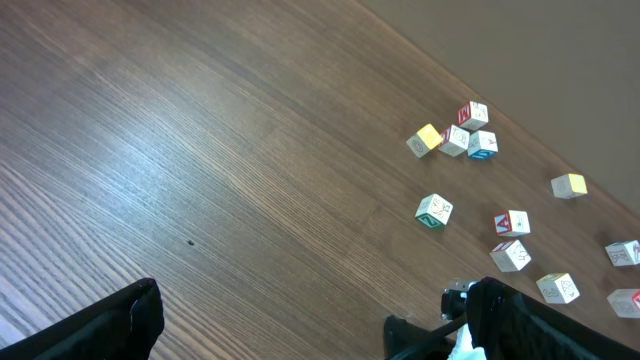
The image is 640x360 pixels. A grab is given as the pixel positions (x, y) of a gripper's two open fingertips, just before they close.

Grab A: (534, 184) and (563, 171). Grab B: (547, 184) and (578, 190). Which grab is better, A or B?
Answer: B

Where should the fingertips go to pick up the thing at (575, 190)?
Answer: [[561, 168], [566, 210]]

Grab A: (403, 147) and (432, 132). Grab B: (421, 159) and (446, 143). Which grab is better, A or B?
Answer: A

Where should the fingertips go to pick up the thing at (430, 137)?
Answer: [[405, 131], [434, 158]]

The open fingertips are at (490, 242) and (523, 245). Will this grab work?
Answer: No

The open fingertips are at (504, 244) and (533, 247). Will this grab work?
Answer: No

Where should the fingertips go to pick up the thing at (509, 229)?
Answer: [[485, 207], [525, 246]]

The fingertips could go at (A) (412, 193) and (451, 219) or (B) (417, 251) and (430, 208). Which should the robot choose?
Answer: A

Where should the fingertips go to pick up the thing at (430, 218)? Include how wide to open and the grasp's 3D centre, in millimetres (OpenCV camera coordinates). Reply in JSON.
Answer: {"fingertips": [[428, 185], [433, 244]], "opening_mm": 79, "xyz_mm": [145, 43, 425]}

